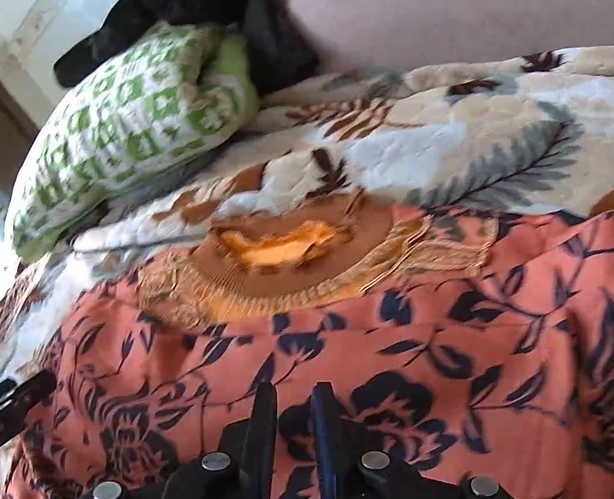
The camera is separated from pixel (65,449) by 19 cm.
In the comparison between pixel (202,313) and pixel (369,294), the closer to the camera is pixel (369,294).
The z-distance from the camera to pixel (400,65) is 38 cm.
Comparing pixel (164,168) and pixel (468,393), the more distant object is pixel (164,168).
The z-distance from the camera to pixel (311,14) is 39 cm.
